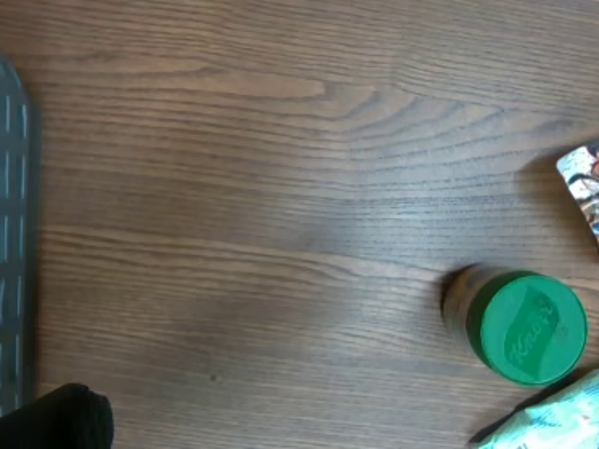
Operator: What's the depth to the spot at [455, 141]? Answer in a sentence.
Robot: The camera is separated from the spot at [455, 141] by 37.2 centimetres.
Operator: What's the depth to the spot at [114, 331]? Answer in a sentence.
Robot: The camera is separated from the spot at [114, 331] by 37.7 centimetres.
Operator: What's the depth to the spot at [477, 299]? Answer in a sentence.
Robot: The camera is separated from the spot at [477, 299] by 30.5 centimetres.
